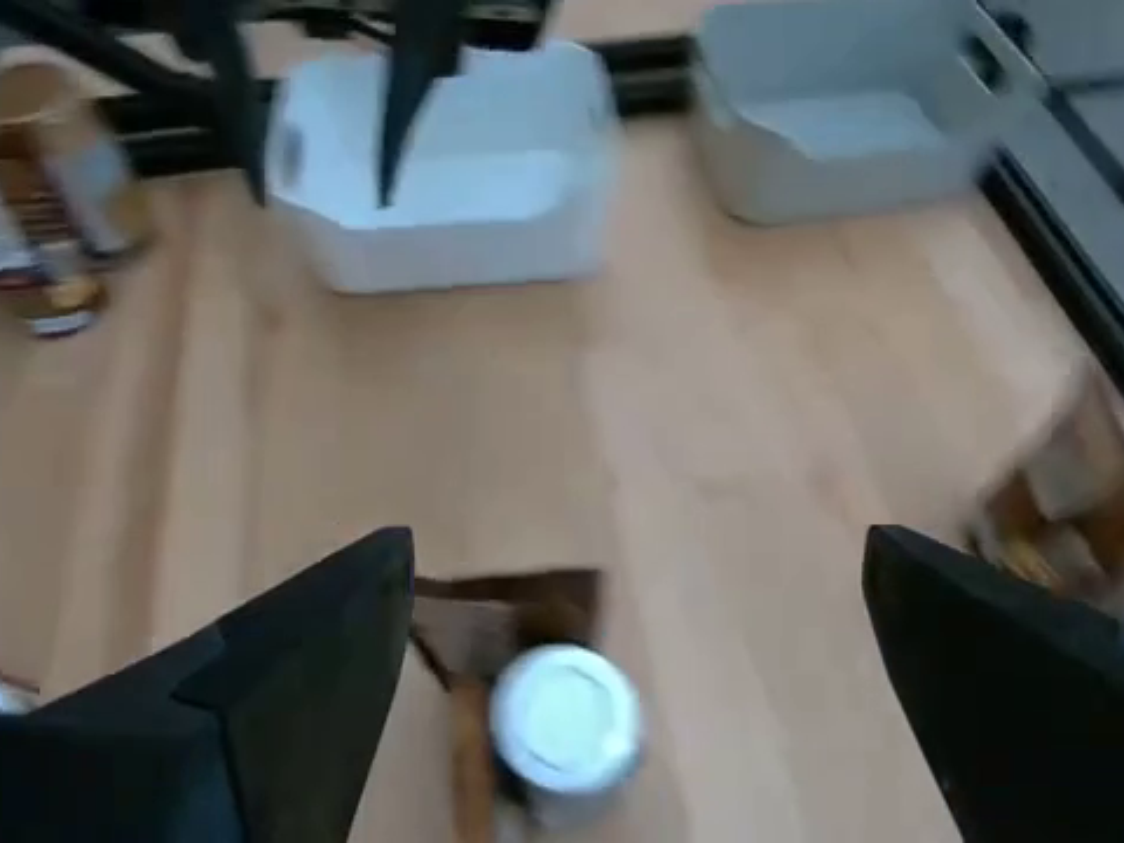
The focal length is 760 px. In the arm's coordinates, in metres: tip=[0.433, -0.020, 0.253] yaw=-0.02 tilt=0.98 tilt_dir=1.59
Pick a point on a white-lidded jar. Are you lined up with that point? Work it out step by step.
White-lidded jar: at (567, 710)
Going straight down, the gripper lands at: (628, 772)
Gap right in the image ≈ -0.019 m
Gap up in the image ≈ 0.018 m
Image right, in the arm's axes = (cos(yaw), sin(yaw)) = (cos(-0.02), sin(-0.02)) = (1.000, -0.020)
Image up, in the arm's axes = (-sin(yaw), cos(yaw)) = (0.020, 1.000)
Move = gap right × image right + gap up × image up = -0.019 × (1.000, -0.020) + 0.018 × (0.020, 1.000) = (-0.019, 0.018) m
Goal = tip + move = (0.433, -0.020) + (-0.019, 0.018) = (0.414, -0.002) m
Length of the move = √((-0.019)² + 0.018²) = 0.026 m
Lined up (within 0.02 m)? 0.026 ≥ 0.02, so no
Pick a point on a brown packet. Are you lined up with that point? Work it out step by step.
Brown packet: at (488, 617)
Going straight down, the gripper lands at: (628, 772)
Gap right in the image ≈ -0.046 m
Gap up in the image ≈ 0.046 m
Image right, in the arm's axes = (cos(yaw), sin(yaw)) = (cos(-0.02), sin(-0.02)) = (1.000, -0.020)
Image up, in the arm's axes = (-sin(yaw), cos(yaw)) = (0.020, 1.000)
Move = gap right × image right + gap up × image up = -0.046 × (1.000, -0.020) + 0.046 × (0.020, 1.000) = (-0.045, 0.047) m
Goal = tip + move = (0.433, -0.020) + (-0.045, 0.047) = (0.388, 0.027) m
Length of the move = √((-0.045)² + 0.047²) = 0.065 m
Lined up (within 0.02 m)? 0.065 ≥ 0.02, so no
